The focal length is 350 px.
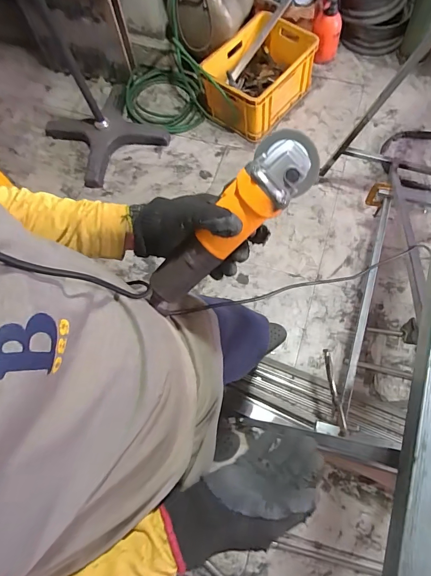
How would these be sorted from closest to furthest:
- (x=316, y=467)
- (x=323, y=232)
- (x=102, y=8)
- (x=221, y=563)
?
(x=316, y=467), (x=221, y=563), (x=323, y=232), (x=102, y=8)

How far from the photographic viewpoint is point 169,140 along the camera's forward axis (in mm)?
1918

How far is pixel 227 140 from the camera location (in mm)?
1904

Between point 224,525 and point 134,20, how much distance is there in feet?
7.830

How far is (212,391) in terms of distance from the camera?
0.539 metres

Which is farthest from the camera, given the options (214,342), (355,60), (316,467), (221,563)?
(355,60)

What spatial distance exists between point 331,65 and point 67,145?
5.206ft

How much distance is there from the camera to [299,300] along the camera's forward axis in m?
1.524

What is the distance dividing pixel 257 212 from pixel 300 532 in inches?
49.94

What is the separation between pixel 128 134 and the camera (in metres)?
1.945

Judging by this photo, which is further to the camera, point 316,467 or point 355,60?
point 355,60

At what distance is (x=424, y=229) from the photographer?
61.34 inches

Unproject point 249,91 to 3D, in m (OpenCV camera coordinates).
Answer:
(0.214, -1.062, 1.924)

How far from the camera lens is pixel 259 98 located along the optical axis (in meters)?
1.669

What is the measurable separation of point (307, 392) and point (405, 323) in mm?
522

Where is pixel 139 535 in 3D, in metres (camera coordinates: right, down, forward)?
(-0.072, 0.251, 0.367)

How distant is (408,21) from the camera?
6.507 feet

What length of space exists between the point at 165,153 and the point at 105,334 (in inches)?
69.68

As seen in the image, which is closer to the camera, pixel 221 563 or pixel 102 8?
pixel 221 563

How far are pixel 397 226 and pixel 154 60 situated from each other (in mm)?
1635

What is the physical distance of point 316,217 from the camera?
167.1 cm

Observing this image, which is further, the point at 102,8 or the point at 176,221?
the point at 102,8

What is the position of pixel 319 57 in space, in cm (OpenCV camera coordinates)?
(65.4, -138.3, 209.4)
